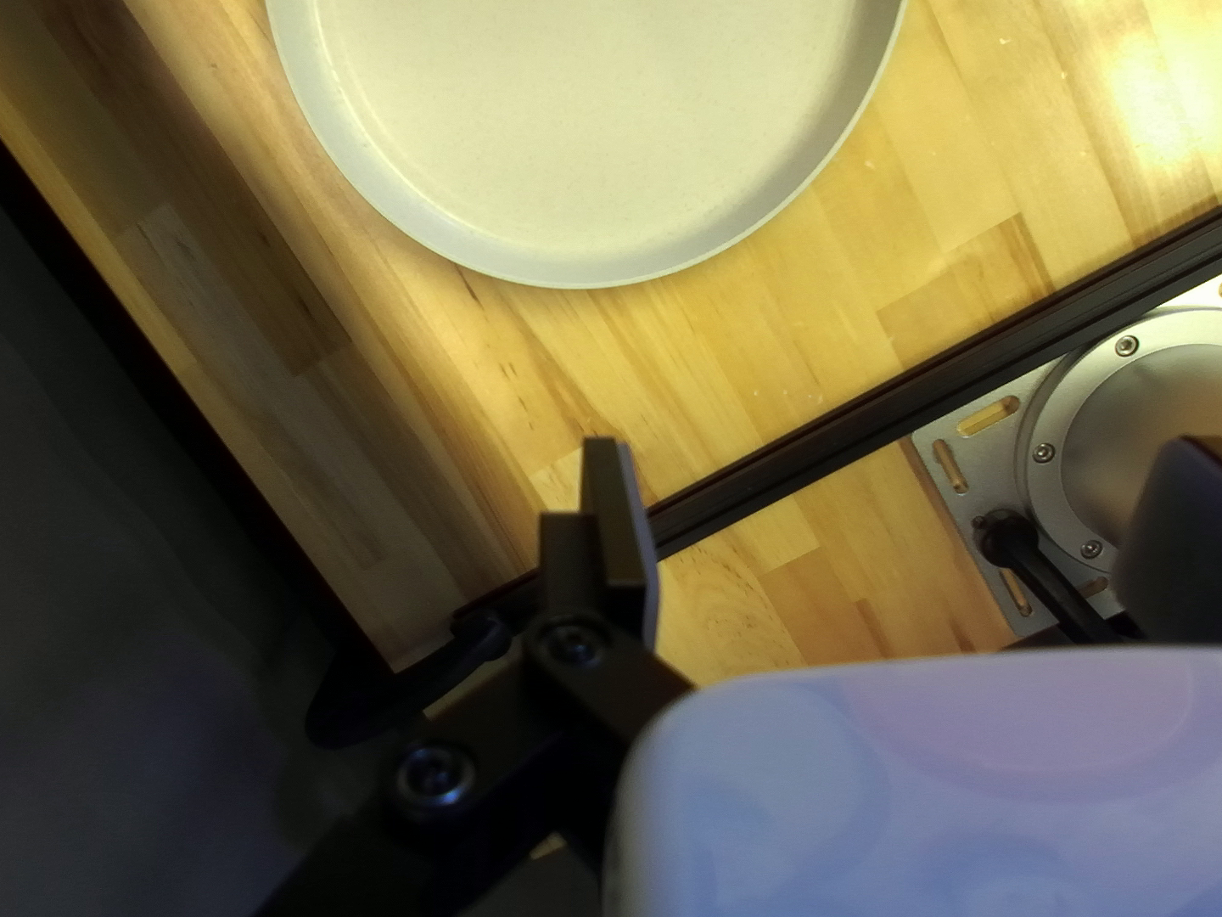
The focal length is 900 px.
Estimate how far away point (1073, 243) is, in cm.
38.8
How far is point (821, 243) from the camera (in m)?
0.394
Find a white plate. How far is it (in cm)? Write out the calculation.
Pixel: (576, 138)
Opposite edges: (322, 143), (838, 143)
Size in pixels = 838 - 322 = 516 px
Real size ~ 21.2 cm
Distance = focal length * real size / size in pixels = 900 * 21.2 / 516 = 37.0 cm
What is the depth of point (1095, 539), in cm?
42.0
